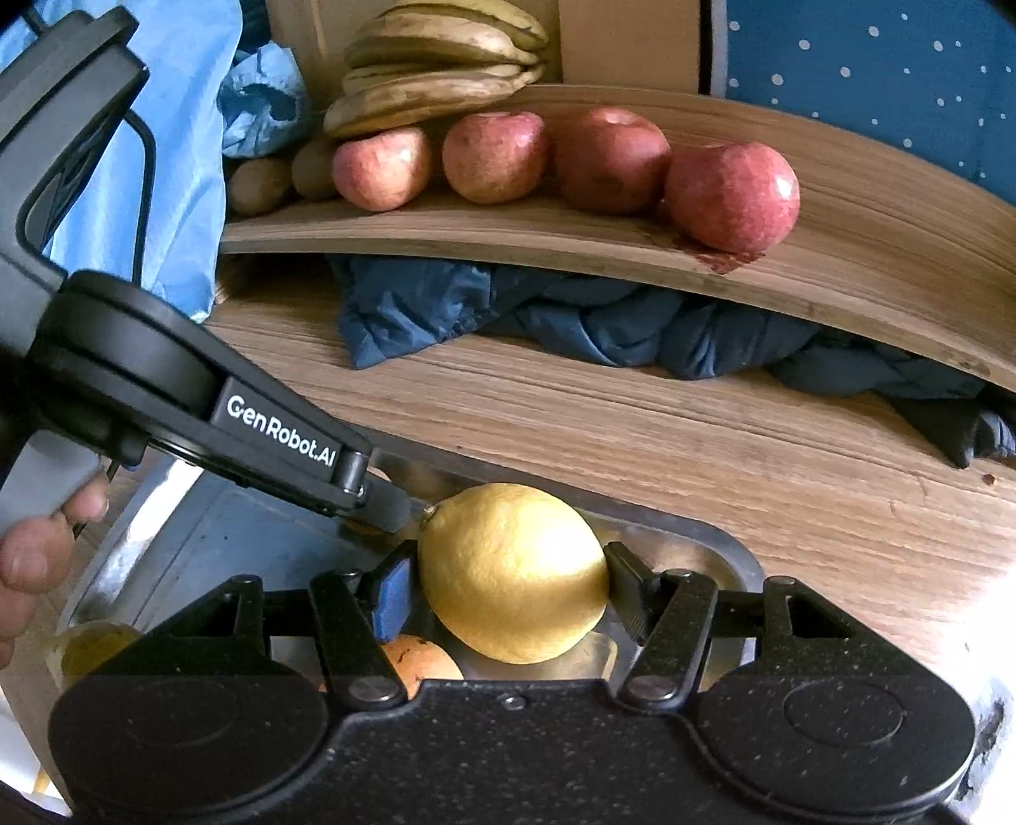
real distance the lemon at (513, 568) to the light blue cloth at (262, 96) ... 38cm
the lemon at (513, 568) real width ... 5cm
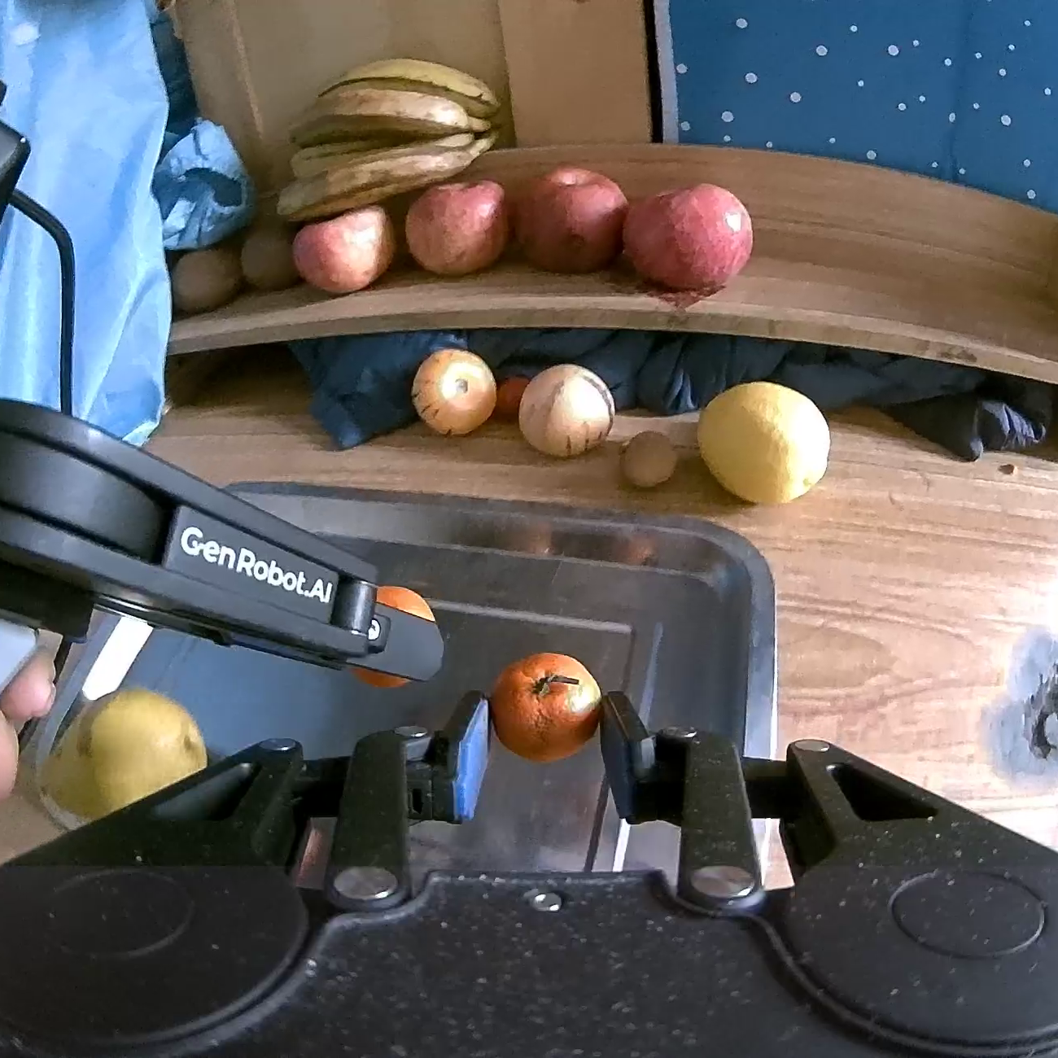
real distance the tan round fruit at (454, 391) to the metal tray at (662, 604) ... 16cm
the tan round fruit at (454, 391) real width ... 5cm
